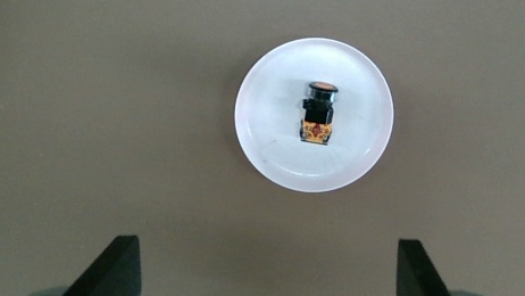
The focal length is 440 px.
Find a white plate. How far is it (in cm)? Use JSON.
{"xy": [274, 88], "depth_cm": 51.8}
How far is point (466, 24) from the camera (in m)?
0.515
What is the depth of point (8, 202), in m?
0.541
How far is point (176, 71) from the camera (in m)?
0.516
